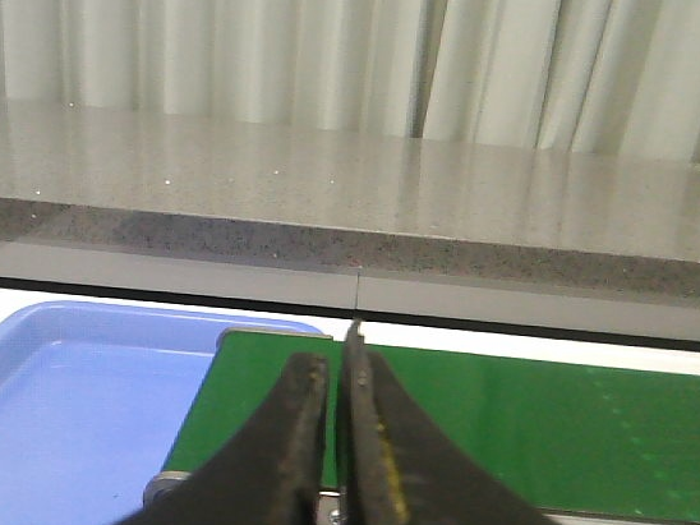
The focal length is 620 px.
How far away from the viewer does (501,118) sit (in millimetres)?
1137

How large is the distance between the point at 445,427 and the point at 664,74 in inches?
39.34

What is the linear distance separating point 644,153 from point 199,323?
948 mm

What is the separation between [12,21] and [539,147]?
972 millimetres

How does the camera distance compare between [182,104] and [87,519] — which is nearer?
[87,519]

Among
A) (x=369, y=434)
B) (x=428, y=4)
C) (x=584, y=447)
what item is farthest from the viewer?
(x=428, y=4)

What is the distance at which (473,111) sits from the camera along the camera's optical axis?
3.734 ft

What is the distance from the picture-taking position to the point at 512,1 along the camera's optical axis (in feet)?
3.49

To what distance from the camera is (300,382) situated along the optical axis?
10.3cm

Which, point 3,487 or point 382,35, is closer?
point 3,487

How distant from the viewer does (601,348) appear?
620mm

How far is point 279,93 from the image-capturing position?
1.15 meters

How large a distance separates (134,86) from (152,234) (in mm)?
642

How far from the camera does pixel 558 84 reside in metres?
1.12

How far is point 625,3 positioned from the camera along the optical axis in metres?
1.07

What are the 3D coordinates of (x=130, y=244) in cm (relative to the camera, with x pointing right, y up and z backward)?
(-21.6, 1.8, -61.4)

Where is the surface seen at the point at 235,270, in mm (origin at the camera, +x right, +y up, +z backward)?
(-115, -8, -625)

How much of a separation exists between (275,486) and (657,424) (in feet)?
1.21

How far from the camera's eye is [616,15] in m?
1.08

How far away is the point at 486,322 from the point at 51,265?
0.44 metres

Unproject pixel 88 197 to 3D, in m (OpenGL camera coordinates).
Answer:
(-0.261, 0.065, -0.623)

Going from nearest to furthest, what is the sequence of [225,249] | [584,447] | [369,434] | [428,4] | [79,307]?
[369,434] < [584,447] < [79,307] < [225,249] < [428,4]

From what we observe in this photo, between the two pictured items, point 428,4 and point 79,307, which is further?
point 428,4
